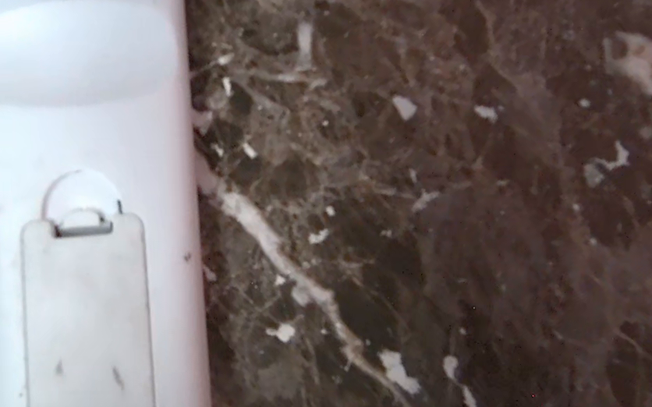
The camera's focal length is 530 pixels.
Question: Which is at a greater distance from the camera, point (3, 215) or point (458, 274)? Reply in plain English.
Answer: Point (458, 274).

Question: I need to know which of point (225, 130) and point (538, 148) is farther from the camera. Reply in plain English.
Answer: Point (538, 148) is the farther one.

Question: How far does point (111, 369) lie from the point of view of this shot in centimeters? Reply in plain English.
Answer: 9.6 centimetres or so.

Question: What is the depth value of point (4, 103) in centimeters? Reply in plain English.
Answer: Roughly 9.7 centimetres from the viewpoint.

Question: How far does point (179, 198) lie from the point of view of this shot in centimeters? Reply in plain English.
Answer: 10.6 centimetres from the camera.

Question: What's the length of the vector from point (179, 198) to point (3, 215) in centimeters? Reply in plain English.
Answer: Approximately 3.7 centimetres.

